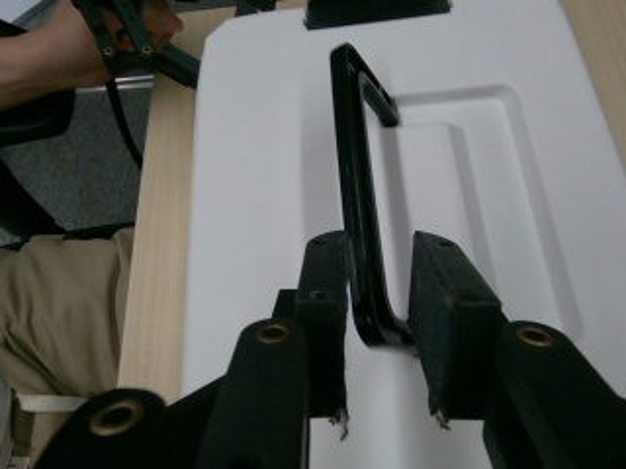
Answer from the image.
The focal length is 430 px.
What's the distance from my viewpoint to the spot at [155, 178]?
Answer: 35.7 cm
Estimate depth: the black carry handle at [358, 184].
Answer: 12.6 cm
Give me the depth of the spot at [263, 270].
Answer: 16.8 cm
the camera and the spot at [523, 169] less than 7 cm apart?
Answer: no
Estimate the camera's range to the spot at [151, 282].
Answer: 32.4 cm
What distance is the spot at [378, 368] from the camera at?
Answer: 13.5 cm
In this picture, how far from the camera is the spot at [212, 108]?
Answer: 20.3 cm
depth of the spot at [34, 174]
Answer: 122.2 cm
